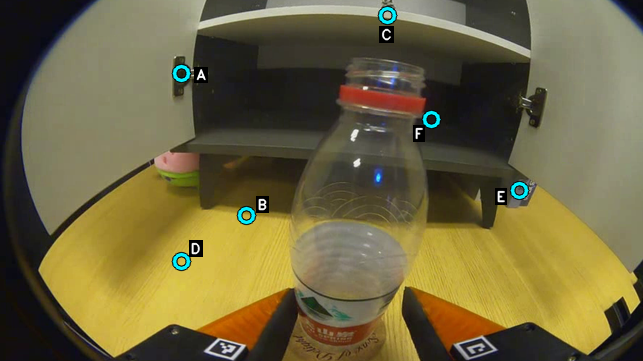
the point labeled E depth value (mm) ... 322
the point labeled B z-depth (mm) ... 337
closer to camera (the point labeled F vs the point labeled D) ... point labeled D
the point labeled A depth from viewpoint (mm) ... 221
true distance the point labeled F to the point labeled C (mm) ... 316
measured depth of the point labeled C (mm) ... 189
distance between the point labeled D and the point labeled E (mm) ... 574
